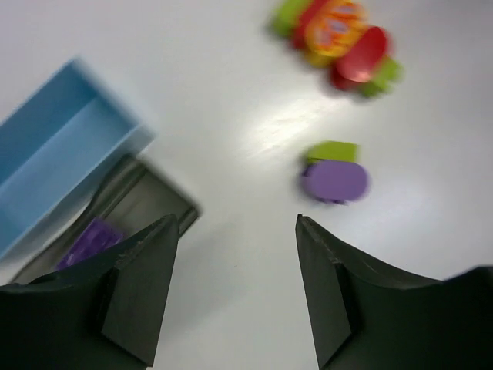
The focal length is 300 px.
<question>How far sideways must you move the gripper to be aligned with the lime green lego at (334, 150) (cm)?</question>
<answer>right by 9.2 cm</answer>
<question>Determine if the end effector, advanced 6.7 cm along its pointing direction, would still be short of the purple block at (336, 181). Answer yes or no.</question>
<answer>yes</answer>
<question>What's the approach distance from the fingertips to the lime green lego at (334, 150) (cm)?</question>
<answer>13.6 cm</answer>
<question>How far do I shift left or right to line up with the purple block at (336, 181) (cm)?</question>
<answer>right by 9.3 cm</answer>
